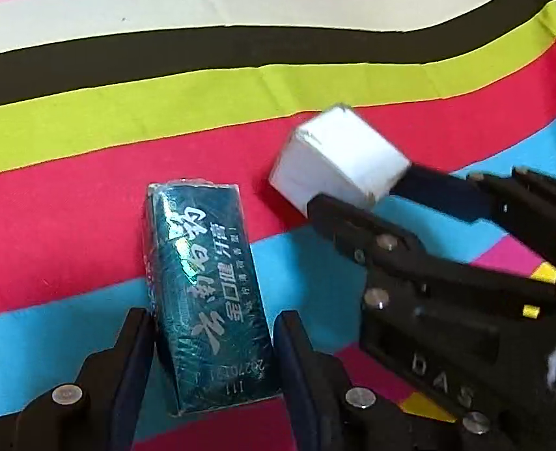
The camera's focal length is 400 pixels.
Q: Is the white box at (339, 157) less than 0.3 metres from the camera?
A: yes
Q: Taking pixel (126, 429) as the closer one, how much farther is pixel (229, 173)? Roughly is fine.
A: The gap is 0.13 metres.
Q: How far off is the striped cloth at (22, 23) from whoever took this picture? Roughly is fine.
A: The depth is 0.19 metres.
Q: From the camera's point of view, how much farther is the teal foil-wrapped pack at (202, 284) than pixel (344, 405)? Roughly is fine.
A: Roughly 0.03 metres.
